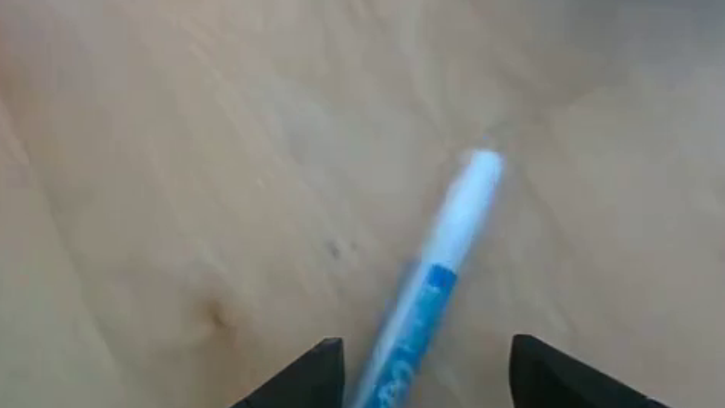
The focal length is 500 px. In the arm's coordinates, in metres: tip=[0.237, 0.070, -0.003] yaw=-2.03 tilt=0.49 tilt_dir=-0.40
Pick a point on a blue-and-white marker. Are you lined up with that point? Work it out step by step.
Blue-and-white marker: at (410, 324)
Going straight down, the gripper lands at: (421, 355)
Error right in the image ≈ -0.002 m
Error up in the image ≈ 0.007 m
Image right, in the arm's axes = (cos(yaw), sin(yaw)) = (cos(-2.03), sin(-2.03)) = (-0.443, -0.896)
Image up, in the arm's axes = (-sin(yaw), cos(yaw)) = (0.896, -0.443)
Move = error right * image right + error up * image up = -0.002 * (-0.443, -0.896) + 0.007 * (0.896, -0.443) = (0.007, -0.001) m
Target = tip + move = (0.237, 0.070) + (0.007, -0.001) = (0.244, 0.069) m
Distance to move = sqrt(0.007^2 + (-0.001)^2) = 0.007 m
Lined up (within 0.02 m)? 0.007 < 0.02, so yes
